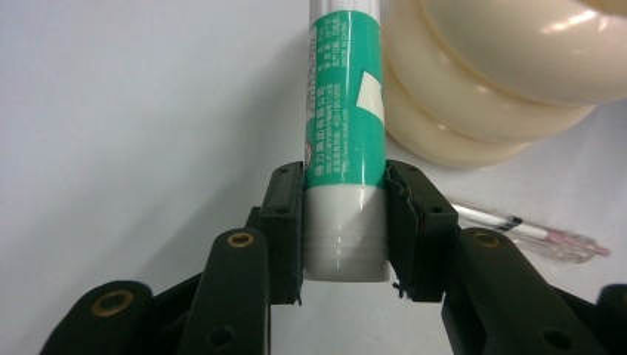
**how far away is the green-and-white glue stick @ x=345, y=139 from the camera in this shot
A. 39 mm
B. 84 mm
C. 8 mm
D. 18 mm**
B

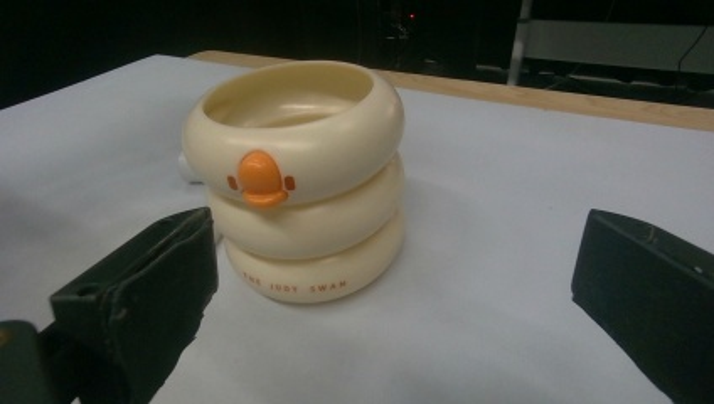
**how far away is the orange duck bill @ x=260, y=179 from the camera in this shot
A. 248 mm
B. 133 mm
C. 38 mm
D. 71 mm**
B

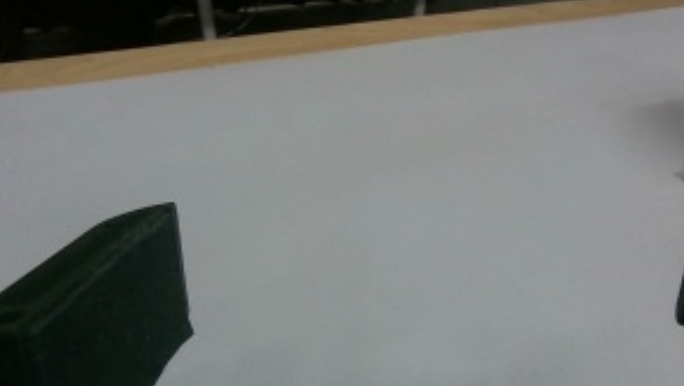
**how far away is the point at x=75, y=366 from the camera in this shot
A. 66 mm
B. 166 mm
C. 104 mm**
A

